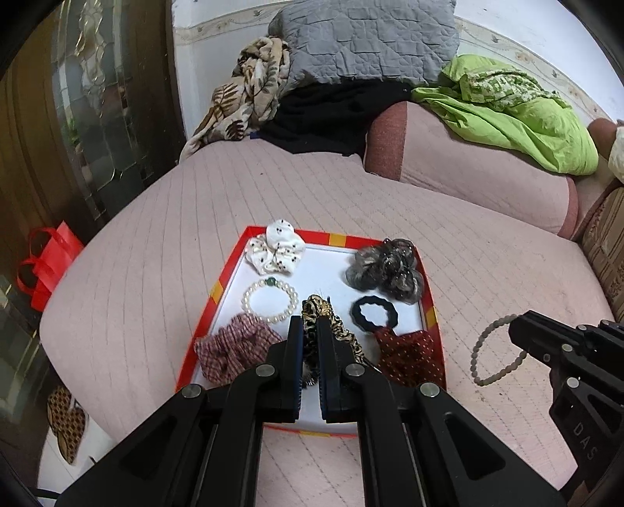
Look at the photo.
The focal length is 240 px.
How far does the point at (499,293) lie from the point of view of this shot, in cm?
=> 32 centimetres
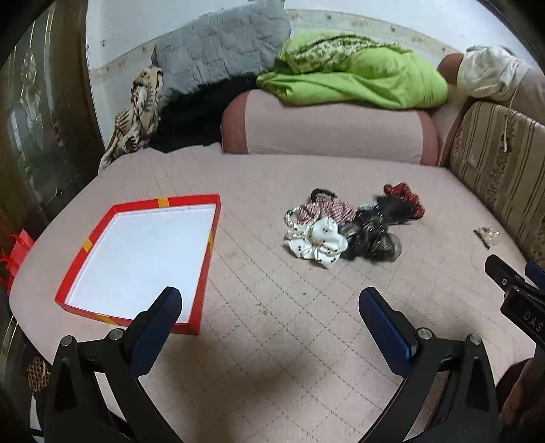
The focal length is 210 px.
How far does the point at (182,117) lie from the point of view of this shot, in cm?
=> 66 centimetres
